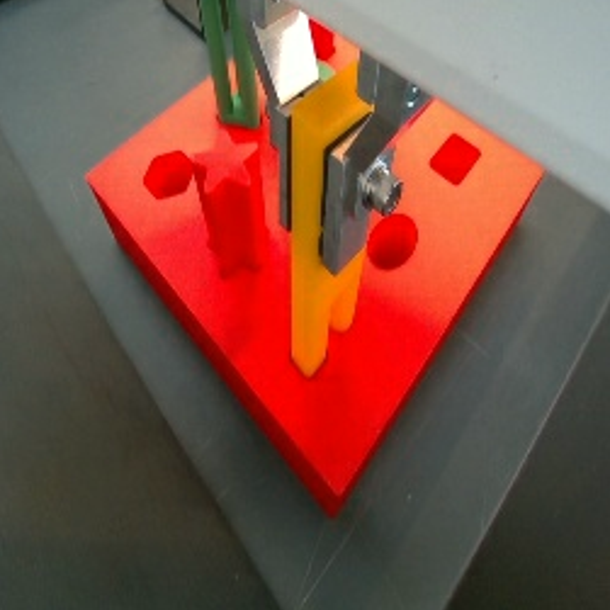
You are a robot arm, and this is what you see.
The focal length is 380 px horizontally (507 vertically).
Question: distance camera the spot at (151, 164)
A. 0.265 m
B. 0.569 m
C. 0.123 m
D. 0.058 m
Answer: A. 0.265 m

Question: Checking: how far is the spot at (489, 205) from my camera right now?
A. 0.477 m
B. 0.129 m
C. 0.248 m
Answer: C. 0.248 m

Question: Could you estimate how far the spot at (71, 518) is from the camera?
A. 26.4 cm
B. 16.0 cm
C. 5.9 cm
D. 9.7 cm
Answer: B. 16.0 cm

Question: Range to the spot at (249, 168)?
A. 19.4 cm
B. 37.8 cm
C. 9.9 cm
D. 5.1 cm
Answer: A. 19.4 cm

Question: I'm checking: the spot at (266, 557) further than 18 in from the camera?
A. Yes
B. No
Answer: B. No

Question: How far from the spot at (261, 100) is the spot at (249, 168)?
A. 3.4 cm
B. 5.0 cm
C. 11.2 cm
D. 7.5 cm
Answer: C. 11.2 cm

